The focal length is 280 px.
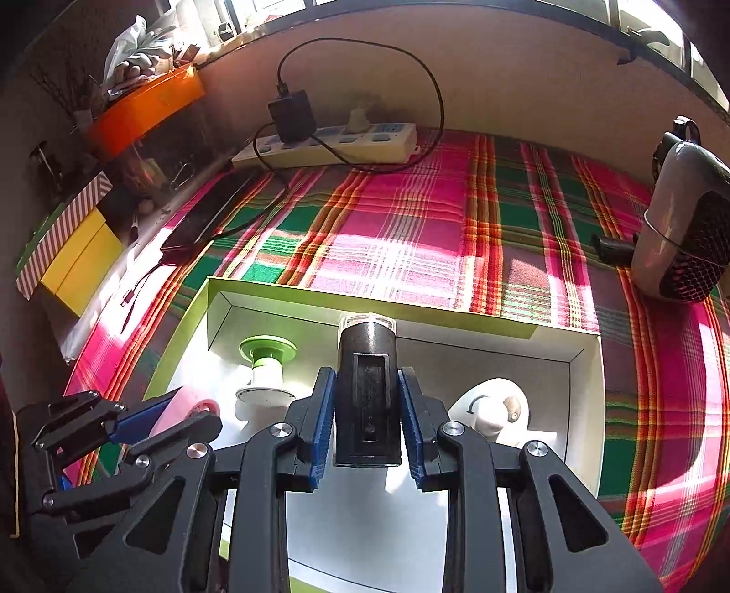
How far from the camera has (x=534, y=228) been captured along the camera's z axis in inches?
7.80

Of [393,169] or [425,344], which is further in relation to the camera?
[393,169]

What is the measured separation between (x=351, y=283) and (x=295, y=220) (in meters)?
0.103

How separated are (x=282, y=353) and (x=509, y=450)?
0.401ft

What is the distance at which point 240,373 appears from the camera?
0.549 ft

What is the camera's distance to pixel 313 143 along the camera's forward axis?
0.304m

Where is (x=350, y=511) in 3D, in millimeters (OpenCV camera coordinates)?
(-6, 103, 113)

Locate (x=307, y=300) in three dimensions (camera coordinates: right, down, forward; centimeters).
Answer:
(-3.2, -0.3, 15.9)

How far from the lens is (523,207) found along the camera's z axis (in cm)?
21.5

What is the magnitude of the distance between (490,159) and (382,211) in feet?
0.523

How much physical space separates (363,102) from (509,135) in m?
0.216

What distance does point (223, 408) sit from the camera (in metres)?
0.155

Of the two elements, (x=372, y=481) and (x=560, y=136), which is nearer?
(x=372, y=481)

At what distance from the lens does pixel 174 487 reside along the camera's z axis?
50 mm

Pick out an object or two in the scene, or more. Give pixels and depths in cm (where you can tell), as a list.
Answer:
- orange tray (145, 110)
- small heater (685, 228)
- black flashlight (367, 392): 10.8 cm
- yellow box (77, 260)

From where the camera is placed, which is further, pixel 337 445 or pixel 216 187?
pixel 216 187

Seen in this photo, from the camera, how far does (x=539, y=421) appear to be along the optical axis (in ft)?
0.389

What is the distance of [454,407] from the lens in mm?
119
